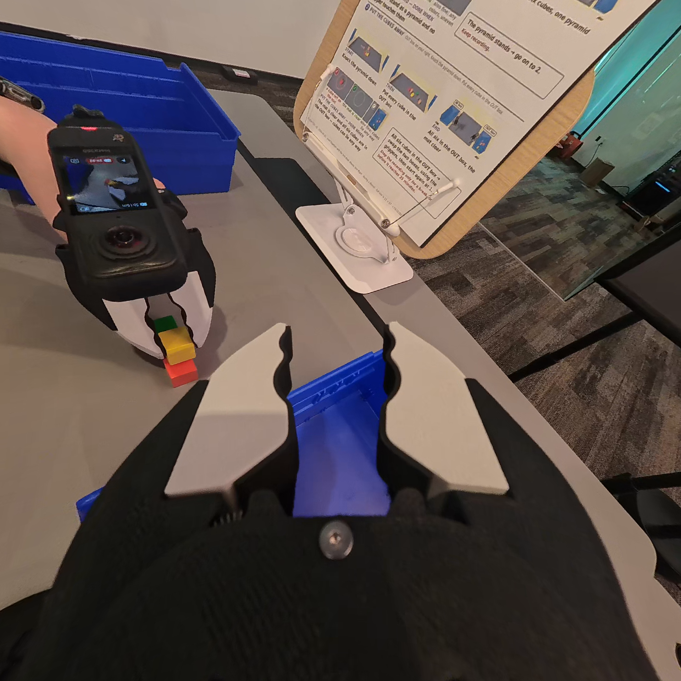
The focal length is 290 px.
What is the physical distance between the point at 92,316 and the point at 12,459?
0.15m

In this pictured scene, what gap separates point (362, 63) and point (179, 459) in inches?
19.51

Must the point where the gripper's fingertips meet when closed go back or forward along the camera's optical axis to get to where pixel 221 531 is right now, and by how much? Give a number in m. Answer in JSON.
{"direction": "back", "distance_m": 0.094}

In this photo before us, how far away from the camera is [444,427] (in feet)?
0.25

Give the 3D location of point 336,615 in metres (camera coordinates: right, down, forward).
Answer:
(-0.001, 0.040, 0.042)

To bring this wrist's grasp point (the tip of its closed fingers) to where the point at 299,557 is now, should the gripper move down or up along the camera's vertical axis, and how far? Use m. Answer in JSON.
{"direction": "down", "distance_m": 0.043}

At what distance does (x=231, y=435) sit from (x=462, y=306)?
1.92 m

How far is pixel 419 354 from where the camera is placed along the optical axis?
0.343 feet

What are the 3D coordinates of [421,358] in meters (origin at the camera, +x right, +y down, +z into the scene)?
(0.029, 0.006, 0.102)

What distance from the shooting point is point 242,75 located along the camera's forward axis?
2.41 metres

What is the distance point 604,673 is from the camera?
0.123ft

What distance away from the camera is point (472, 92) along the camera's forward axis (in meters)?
0.31

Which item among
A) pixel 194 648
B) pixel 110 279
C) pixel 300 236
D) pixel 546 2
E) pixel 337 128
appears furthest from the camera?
pixel 300 236

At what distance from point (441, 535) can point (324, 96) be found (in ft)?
1.73

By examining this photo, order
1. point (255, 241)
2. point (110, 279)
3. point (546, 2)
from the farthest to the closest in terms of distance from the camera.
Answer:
point (255, 241), point (546, 2), point (110, 279)

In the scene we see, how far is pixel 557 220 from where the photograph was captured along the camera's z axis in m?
3.37

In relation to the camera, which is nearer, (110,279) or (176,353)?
(110,279)

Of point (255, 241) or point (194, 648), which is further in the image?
point (255, 241)

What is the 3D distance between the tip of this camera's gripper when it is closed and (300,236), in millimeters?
419

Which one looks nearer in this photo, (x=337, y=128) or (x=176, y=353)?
(x=176, y=353)

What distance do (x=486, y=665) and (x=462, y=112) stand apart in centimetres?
42.1

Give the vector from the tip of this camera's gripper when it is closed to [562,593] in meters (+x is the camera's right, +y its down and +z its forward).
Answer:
(0.038, 0.048, -0.098)

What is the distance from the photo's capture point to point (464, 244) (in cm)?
225.6

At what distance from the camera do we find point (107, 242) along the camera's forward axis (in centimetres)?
13.8

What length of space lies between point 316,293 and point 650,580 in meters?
0.61

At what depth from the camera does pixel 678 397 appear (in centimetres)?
209.7

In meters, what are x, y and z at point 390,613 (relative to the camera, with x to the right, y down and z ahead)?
(0.007, 0.040, 0.042)
